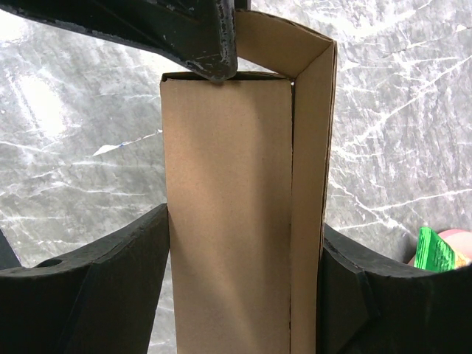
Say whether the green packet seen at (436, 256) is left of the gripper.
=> No.
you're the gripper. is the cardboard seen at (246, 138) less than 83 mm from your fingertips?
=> Yes.
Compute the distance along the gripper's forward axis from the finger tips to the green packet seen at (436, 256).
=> 80 mm.
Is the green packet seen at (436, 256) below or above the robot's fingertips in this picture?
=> Below.
